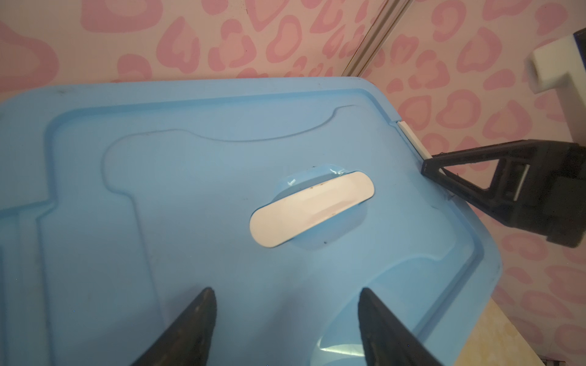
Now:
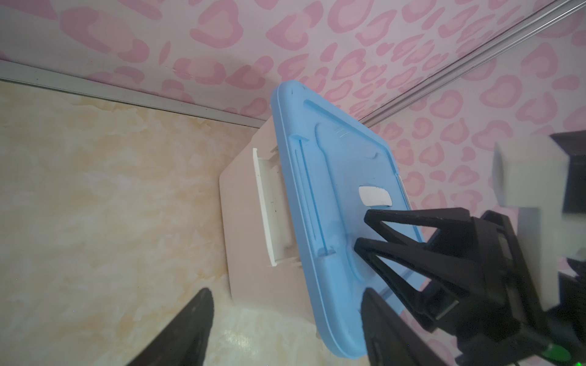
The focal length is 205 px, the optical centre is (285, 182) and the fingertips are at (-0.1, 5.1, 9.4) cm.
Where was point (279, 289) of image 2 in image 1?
out of view
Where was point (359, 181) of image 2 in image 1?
[259, 199]
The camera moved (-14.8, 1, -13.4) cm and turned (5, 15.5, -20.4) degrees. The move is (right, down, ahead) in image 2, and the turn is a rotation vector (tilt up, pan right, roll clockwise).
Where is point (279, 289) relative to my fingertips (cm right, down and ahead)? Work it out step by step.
In image 1: out of view, so can't triangulate
Depth by eye ≈ 18.8 cm
Right of the camera ≈ -0.5 cm
Down from the camera ≈ 9.2 cm
From the fingertips = (right, down, depth) - fingertips = (-0.5, 9.2, 18.8) - (-0.1, 5.1, 9.4) = (-0.4, 4.1, 9.4) cm
Between the fingers? no
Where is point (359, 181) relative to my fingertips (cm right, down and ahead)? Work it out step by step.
In image 1: (259, 199)
Lens distortion: small
Without the rotation = (259, 199) rotated by (-5, -15.5, 20.4) degrees = (192, 197)
Shift in x = 192 - 359 = -167 px
Pixels from centre = 192 - 285 = -93 px
Depth = (focal length × move right - pixels from centre × move ahead) / shift = (205 × (-14.8) - (-93) × (-13.4)) / (-167) = (-3034 - 1246.2) / (-167) = -4280.2 / (-167) = 25.6 cm
Right of the camera ≈ 9.4 cm
Down from the camera ≈ -0.2 cm
From the fingertips = (right, down, depth) - fingertips = (9.4, -0.2, 25.6) - (-0.1, 5.1, 9.4) = (9.5, -5.3, 16.2) cm
Between the fingers? no
